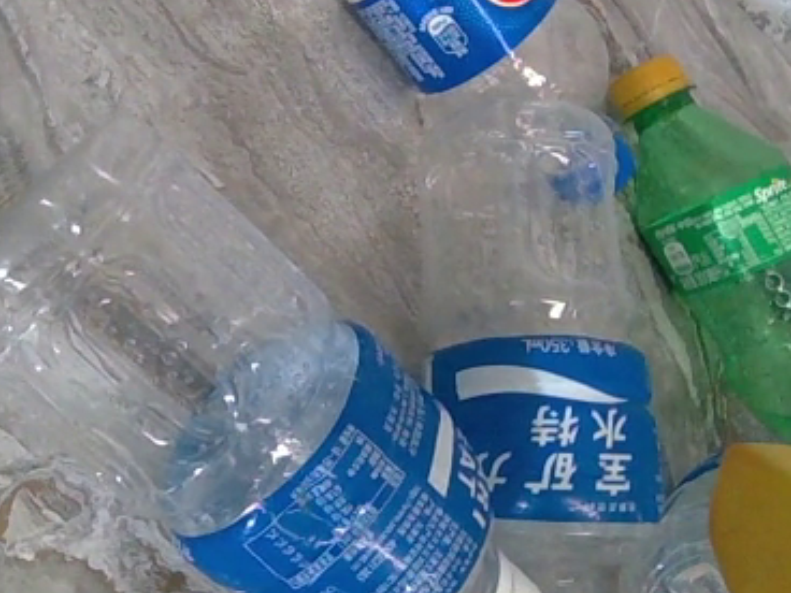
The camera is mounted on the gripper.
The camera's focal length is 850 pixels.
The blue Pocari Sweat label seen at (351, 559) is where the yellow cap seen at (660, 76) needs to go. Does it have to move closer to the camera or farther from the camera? Closer.
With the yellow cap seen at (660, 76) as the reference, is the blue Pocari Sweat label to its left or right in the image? Left.
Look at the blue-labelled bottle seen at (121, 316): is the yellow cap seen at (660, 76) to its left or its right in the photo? Right.
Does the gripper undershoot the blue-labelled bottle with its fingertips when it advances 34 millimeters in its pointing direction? Yes.
